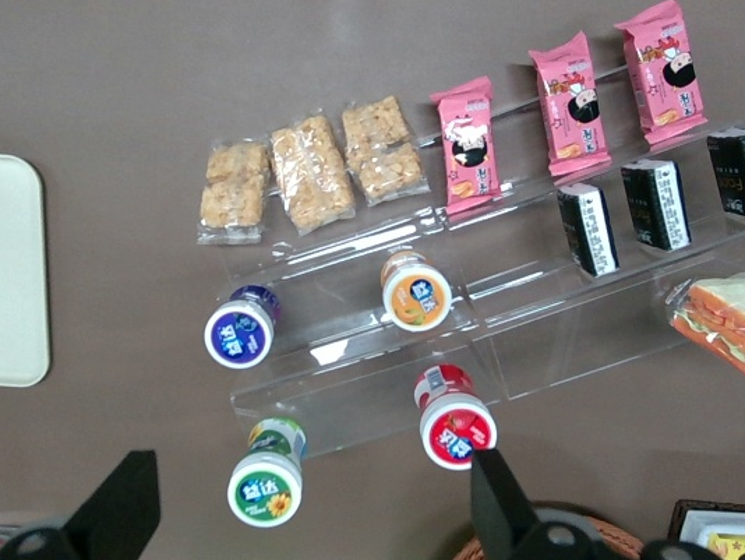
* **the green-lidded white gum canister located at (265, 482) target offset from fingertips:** Left 0.057 m, down 0.136 m, forward 0.230 m.
